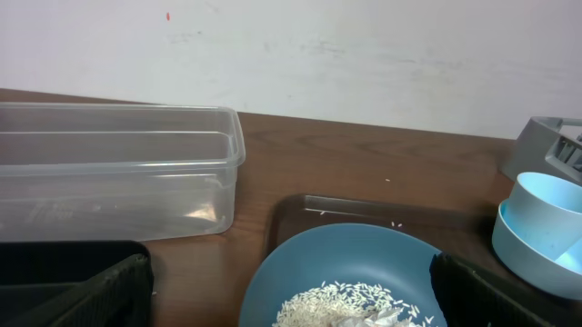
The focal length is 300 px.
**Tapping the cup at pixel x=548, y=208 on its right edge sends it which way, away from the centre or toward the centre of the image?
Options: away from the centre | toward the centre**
toward the centre

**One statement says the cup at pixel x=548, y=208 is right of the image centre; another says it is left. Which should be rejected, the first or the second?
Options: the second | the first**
the second

